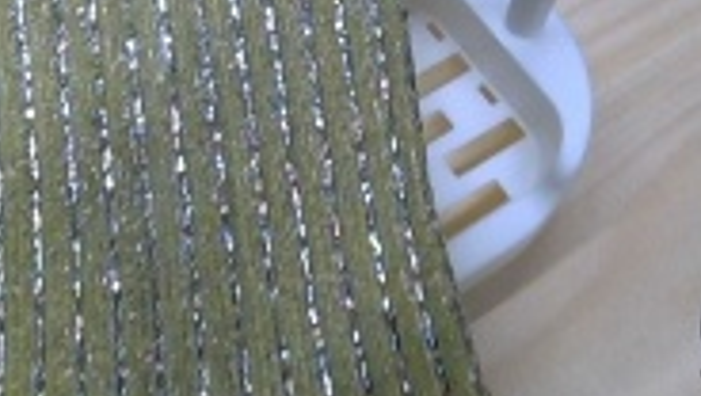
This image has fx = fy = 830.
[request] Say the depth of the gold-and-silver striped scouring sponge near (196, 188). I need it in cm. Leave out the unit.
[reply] 14.1
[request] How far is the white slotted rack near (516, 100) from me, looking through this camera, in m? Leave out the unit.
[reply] 0.168
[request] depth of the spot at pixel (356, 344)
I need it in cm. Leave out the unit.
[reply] 13.5
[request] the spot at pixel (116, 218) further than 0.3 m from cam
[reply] no
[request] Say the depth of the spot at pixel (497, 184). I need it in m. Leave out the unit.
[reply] 0.165
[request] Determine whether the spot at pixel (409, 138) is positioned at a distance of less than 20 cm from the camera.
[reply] yes
